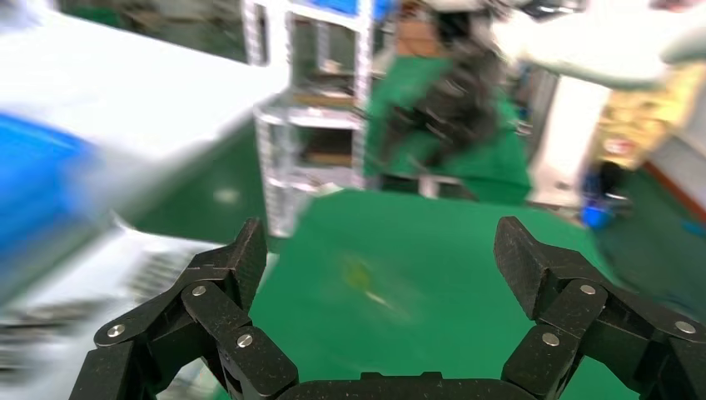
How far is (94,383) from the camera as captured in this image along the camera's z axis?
0.078 metres
